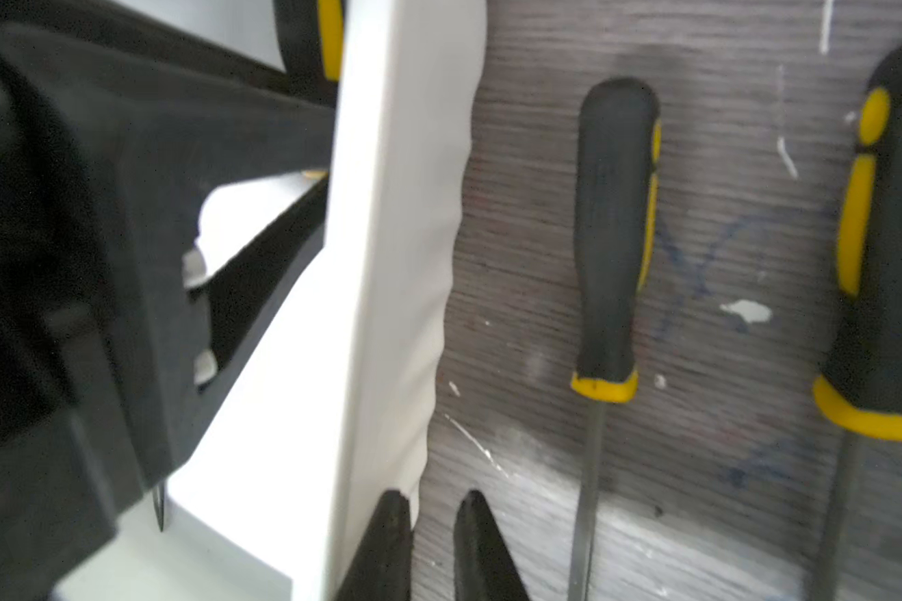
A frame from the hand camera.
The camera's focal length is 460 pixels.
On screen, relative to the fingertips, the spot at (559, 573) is lower.
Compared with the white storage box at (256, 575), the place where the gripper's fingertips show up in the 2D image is higher.
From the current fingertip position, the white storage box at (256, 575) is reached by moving 67 mm left, 85 mm down and 37 mm forward.
